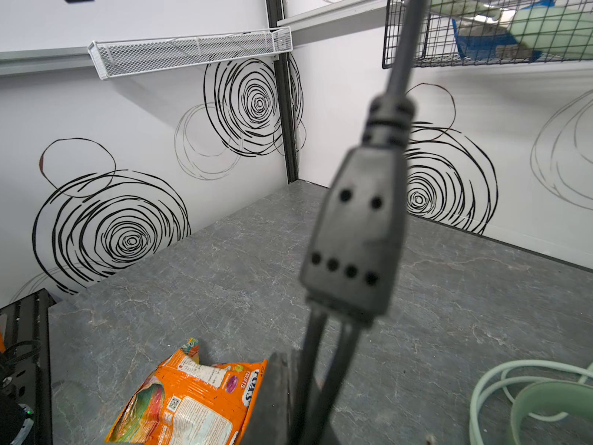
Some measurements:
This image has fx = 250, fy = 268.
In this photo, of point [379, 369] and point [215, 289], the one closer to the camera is point [379, 369].
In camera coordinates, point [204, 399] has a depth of 273 millimetres.
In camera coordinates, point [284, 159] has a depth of 883 millimetres.
